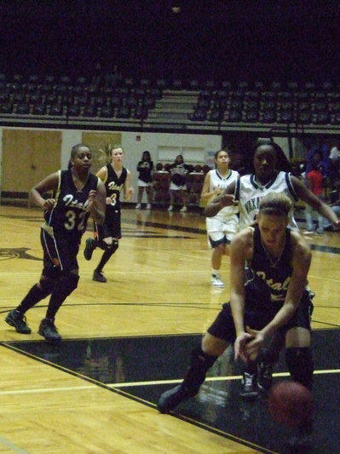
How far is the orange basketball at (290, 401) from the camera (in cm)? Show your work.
Opposite edges: (290, 381), (290, 428)
Physical size: about 24.3 cm
Apparent size = 428 - 381 = 47 px
Focal length: about 910 px
Distance from the camera = focal length * physical size / apparent size = 910 * 24.3 / 47 = 470.5 cm
